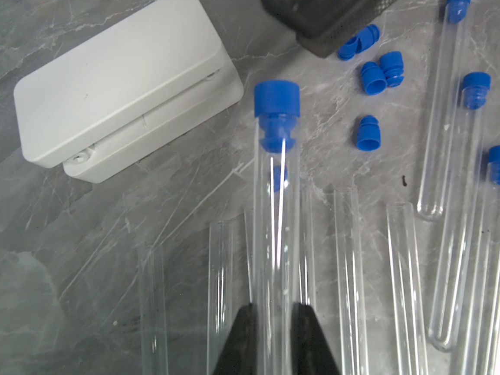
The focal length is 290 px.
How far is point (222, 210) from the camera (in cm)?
20.6
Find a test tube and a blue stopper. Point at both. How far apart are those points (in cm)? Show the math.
Test tube: at (466, 145), depth ~ 19.2 cm
Blue stopper: at (368, 141), depth ~ 20.1 cm
Gap across the image ~ 6.3 cm
Depth gap = 20.1 - 19.2 = 0.9 cm
Distance = sqrt(gap across the image**2 + depth gap**2) = sqrt(6.3**2 + 0.9**2) = 6.4 cm
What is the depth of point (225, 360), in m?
0.071
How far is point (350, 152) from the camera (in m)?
0.204
